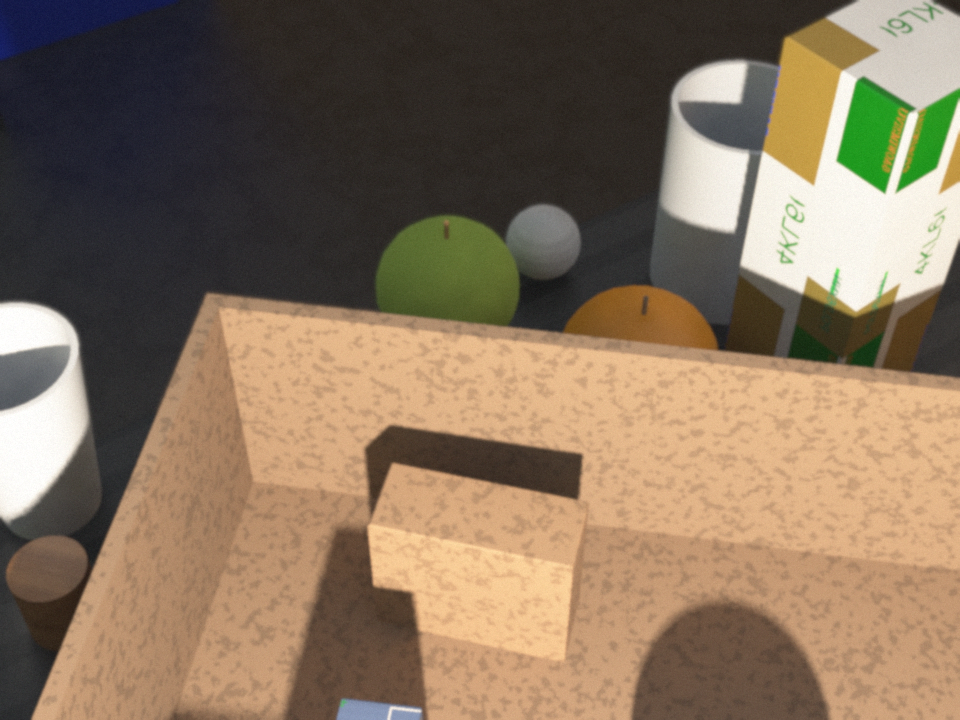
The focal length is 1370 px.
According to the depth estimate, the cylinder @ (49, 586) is 56.4cm from the camera.
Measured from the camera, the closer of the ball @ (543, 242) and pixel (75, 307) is the ball @ (543, 242).
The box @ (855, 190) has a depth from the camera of 54.7cm.
